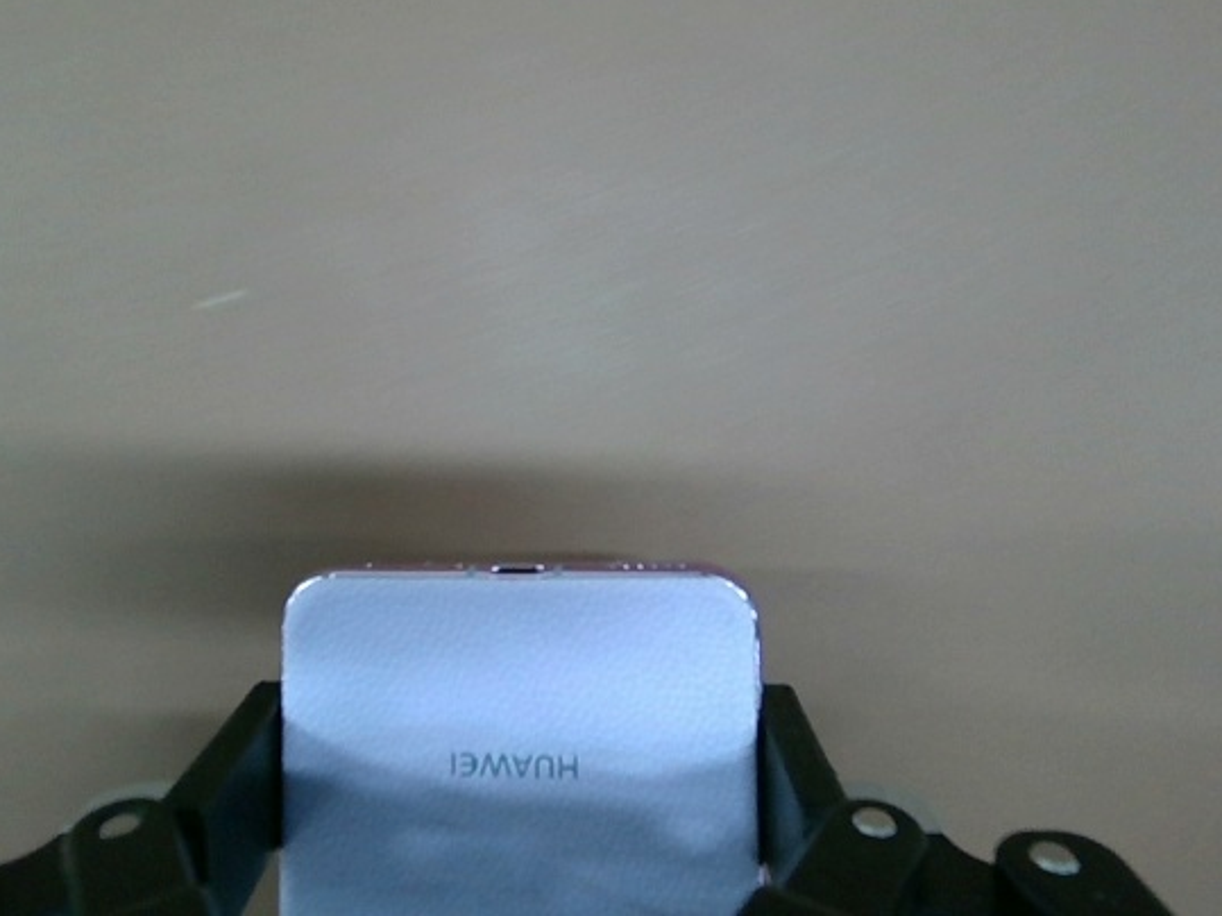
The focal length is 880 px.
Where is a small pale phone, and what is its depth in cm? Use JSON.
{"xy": [522, 735], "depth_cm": 12.7}
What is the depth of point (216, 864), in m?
0.12
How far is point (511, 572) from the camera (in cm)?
13.3
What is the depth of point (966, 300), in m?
0.19
